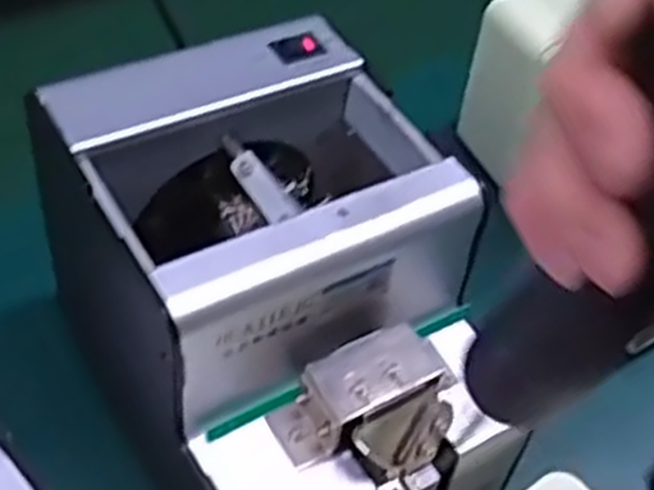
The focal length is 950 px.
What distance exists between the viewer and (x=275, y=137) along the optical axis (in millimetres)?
397

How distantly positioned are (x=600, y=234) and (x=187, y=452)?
19.3 cm

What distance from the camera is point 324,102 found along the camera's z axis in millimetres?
394

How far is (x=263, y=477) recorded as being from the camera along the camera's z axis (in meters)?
0.330

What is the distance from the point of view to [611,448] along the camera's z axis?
422 millimetres

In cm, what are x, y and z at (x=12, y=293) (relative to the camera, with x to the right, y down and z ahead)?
(-15.2, 2.3, 47.0)

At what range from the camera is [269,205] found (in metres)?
0.348

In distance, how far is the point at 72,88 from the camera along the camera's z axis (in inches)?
13.99

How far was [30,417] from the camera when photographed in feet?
1.393

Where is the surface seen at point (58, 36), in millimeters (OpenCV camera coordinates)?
(-176, -138, 637)

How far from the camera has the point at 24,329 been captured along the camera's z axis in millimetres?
453

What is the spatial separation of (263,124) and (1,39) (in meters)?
0.314

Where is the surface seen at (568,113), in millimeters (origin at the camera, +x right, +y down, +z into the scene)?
(48, -26, 183)

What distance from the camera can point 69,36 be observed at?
63.9 cm

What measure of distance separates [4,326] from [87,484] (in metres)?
0.092
